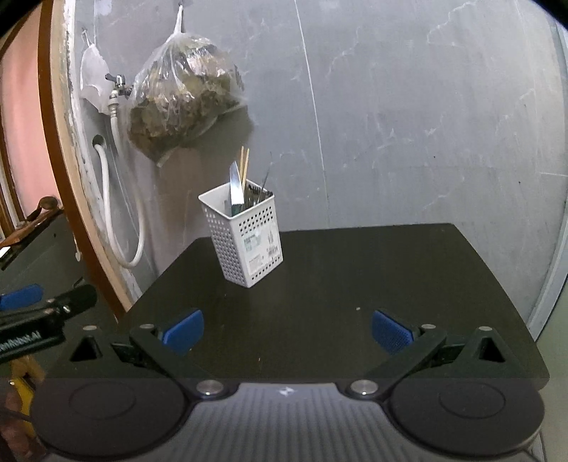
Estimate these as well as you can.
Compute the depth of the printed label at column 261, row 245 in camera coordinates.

Somewhere near 18.7 inches.

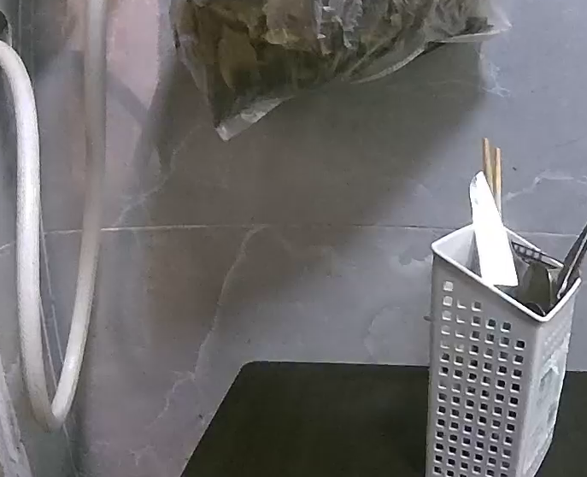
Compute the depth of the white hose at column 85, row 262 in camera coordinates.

Somewhere near 26.9 inches.

